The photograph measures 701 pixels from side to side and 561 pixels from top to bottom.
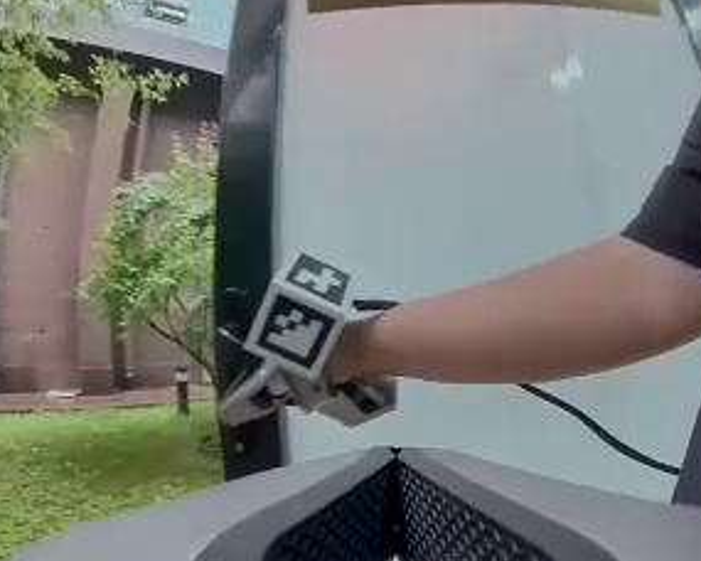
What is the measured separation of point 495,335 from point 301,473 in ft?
0.707

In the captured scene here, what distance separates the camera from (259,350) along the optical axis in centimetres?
29.9

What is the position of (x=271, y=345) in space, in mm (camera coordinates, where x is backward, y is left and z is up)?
(-299, 64, -53)

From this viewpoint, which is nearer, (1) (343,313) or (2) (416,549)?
(2) (416,549)

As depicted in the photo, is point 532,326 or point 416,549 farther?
point 532,326

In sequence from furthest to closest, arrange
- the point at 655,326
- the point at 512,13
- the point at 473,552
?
the point at 512,13 > the point at 655,326 > the point at 473,552

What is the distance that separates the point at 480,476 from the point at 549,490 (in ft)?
0.060

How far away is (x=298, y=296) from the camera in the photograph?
0.957 ft

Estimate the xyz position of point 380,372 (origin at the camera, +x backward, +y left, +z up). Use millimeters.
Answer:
(-315, -25, -80)

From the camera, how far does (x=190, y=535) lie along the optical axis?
6.7 centimetres

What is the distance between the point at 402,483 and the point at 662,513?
67 millimetres

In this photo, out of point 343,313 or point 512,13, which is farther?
point 512,13

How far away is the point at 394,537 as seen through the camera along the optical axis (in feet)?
0.322

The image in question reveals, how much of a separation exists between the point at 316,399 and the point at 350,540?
23.6 centimetres

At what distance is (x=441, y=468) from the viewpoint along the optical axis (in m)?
0.093

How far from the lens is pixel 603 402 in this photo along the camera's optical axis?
1.771ft

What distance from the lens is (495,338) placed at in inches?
10.66

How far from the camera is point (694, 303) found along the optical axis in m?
0.210

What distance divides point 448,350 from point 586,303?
4.43 inches

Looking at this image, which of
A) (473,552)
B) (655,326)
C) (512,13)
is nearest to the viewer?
(473,552)

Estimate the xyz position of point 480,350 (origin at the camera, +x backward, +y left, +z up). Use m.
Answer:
(-0.276, -0.101, -0.055)

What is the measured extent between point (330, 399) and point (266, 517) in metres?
0.260

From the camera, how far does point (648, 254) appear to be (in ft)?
0.756
